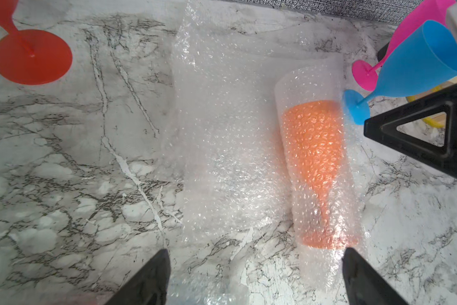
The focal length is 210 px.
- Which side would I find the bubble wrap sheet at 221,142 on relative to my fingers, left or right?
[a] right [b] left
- b
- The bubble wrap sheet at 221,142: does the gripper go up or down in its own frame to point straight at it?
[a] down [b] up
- a
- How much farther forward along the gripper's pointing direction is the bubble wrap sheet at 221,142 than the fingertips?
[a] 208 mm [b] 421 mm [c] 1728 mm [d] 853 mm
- a
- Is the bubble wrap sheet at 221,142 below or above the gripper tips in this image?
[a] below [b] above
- b
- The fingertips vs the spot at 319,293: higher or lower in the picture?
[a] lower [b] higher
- b
